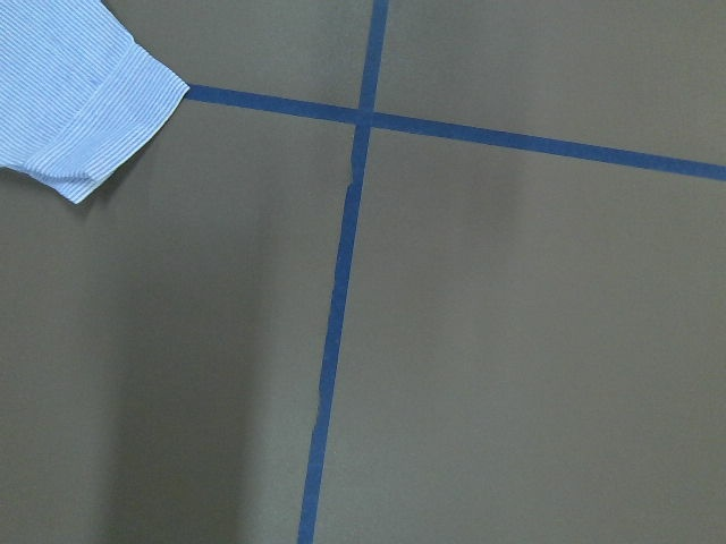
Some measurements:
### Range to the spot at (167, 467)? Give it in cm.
33.3 centimetres.

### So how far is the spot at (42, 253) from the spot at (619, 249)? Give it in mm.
375 millimetres.

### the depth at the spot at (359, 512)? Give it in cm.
34.0 centimetres.

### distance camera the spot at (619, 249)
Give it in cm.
35.2 centimetres.

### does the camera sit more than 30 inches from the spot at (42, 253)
No.

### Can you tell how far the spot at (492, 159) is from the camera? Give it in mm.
347 millimetres.

